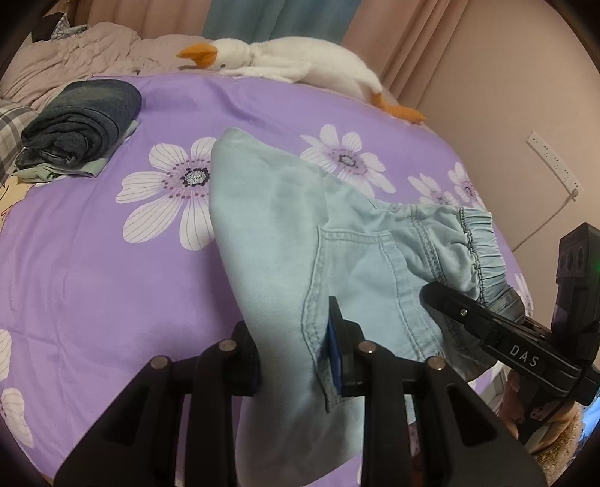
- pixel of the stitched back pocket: [356, 270]
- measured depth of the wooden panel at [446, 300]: can't see any wooden panel
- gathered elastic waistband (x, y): [484, 240]
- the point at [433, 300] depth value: 143 mm
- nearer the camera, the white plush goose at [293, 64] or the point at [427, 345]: the point at [427, 345]
